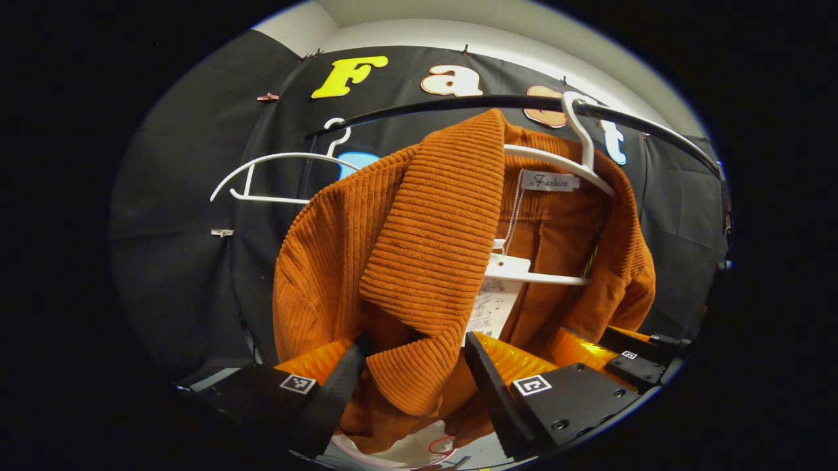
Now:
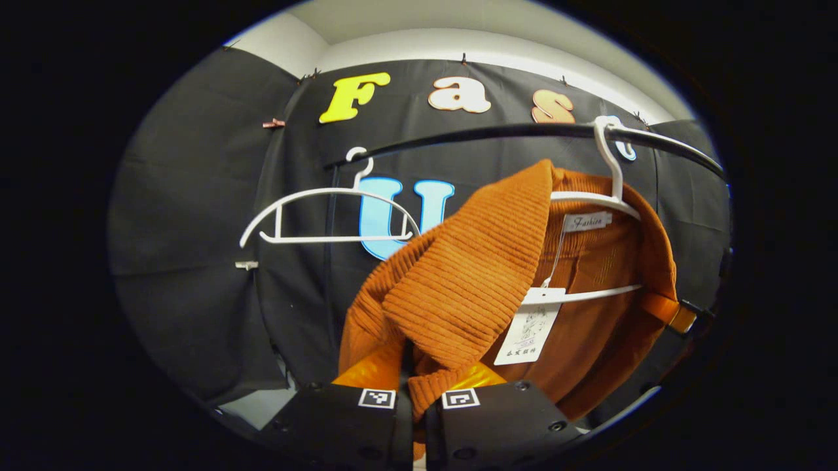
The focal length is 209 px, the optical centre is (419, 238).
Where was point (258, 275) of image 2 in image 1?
[232, 244]
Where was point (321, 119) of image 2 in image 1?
[313, 95]
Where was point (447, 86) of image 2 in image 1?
[442, 72]
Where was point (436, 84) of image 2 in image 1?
[432, 70]
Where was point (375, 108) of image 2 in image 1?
[367, 88]
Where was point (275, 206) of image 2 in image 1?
[248, 165]
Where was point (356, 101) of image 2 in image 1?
[350, 80]
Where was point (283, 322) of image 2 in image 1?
[252, 295]
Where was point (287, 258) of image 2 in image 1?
[261, 227]
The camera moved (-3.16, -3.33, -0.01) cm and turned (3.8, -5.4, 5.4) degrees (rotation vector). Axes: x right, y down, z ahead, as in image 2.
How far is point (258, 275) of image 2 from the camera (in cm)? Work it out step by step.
Same point in image 1: (232, 244)
Lens distortion: too large to triangulate
Estimated depth ~ 73.9 cm
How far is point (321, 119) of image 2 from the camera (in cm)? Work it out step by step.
Same point in image 1: (313, 95)
Lens distortion: too large to triangulate
Estimated depth ~ 71.2 cm
